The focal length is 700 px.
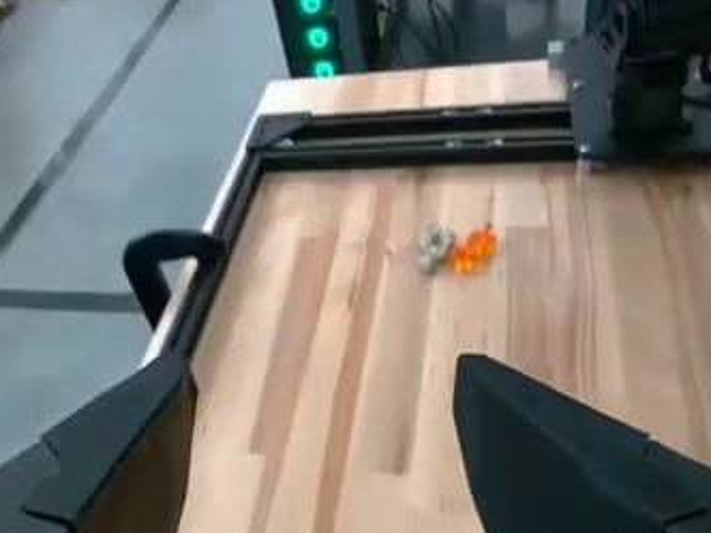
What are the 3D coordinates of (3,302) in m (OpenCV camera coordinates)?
(-1.040, 0.107, 1.932)

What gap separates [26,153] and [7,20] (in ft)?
4.820

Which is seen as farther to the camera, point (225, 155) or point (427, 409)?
point (225, 155)

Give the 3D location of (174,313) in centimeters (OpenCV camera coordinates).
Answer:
(-15.5, 4.0, 57.7)

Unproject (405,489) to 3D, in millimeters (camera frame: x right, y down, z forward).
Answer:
(31, 144, 456)

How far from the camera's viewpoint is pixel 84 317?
183.3 cm

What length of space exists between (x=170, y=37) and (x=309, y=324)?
2813 millimetres

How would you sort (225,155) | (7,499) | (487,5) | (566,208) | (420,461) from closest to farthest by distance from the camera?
(7,499) → (420,461) → (566,208) → (225,155) → (487,5)

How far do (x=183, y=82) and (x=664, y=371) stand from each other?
8.270 feet

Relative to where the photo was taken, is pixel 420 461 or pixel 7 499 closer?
pixel 7 499

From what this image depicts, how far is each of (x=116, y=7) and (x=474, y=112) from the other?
10.481ft

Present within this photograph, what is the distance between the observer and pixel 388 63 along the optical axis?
227.9 centimetres

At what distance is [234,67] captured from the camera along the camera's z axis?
272.5 centimetres

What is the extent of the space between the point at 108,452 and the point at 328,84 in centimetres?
77.8

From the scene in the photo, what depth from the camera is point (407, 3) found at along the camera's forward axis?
260.5 centimetres

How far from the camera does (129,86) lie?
277.0cm

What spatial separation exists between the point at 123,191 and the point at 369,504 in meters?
2.002

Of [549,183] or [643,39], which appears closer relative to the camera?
[643,39]

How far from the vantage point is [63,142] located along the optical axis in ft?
8.311

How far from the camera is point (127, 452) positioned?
0.226ft

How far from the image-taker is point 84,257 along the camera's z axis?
2022mm

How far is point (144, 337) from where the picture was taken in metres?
1.746

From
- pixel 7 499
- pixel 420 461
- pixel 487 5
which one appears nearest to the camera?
pixel 7 499
